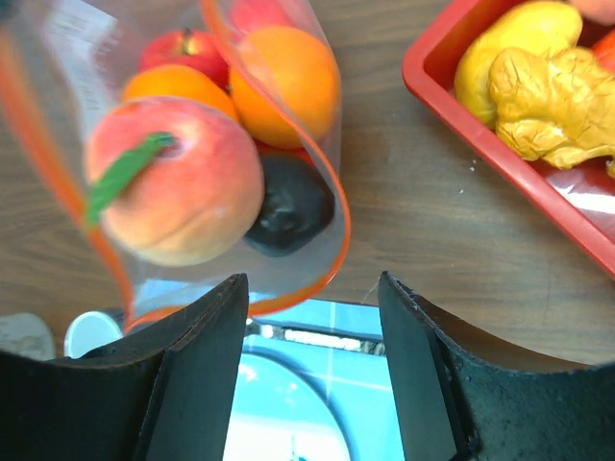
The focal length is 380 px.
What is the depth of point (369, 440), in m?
0.33
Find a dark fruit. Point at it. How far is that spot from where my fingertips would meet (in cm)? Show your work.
Where the fingertips would meet: at (311, 281), depth ≈ 14.9 cm
Dark fruit: at (288, 219), depth ≈ 19.7 cm
Forward = object depth − fingertip depth = 19.7 − 14.9 = 4.8 cm
Right of the fingertips ≈ -1.2 cm
Down from the fingertips ≈ -2.7 cm
Total distance = √(forward² + right² + down²) = √(4.8² + (-1.2)² + (-2.7)²) = 5.6 cm
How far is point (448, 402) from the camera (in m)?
0.07
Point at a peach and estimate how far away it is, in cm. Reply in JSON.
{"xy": [178, 181], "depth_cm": 14.1}
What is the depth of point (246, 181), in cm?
16.0
